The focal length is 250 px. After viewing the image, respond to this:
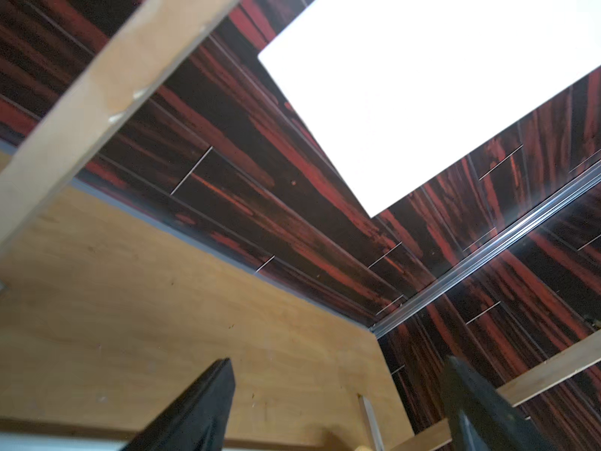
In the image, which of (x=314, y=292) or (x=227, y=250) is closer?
(x=227, y=250)

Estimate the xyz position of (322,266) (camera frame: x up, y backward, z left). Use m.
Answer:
(-0.095, -0.615, -0.059)

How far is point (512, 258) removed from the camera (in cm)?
63.9

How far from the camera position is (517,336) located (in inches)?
22.09

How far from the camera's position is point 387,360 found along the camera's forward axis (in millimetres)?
773

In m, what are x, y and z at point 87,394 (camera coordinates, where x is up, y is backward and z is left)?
(-0.145, -0.257, 0.192)

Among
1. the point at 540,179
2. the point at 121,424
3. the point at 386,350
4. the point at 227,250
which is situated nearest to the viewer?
the point at 121,424

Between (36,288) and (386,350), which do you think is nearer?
(36,288)

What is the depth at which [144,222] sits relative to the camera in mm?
432

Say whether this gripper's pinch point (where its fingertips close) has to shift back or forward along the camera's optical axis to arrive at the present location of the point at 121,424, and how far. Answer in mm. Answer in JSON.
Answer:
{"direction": "forward", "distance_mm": 164}

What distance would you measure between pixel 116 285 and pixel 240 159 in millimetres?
226

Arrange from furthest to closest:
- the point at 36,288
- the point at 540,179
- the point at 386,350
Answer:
the point at 386,350
the point at 540,179
the point at 36,288

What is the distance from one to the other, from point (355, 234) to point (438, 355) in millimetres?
435

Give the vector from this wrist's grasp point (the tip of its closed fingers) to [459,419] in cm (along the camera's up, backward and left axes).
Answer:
(-1.2, 1.3, -4.3)

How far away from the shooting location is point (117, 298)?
0.330 meters

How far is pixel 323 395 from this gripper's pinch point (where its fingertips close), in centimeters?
44.8

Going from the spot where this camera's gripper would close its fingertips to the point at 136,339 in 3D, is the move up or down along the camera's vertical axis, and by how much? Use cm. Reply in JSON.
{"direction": "down", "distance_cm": 7.1}

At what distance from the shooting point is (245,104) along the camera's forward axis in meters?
0.371

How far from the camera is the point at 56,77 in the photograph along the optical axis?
1.097 feet

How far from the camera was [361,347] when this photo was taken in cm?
69.0

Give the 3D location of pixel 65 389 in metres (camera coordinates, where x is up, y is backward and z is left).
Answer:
(-0.135, -0.251, 0.204)

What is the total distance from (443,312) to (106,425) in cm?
76.7

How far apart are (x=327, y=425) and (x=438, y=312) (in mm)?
482

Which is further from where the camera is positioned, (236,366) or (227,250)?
(227,250)

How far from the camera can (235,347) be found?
1.317ft

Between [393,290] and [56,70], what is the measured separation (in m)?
0.772
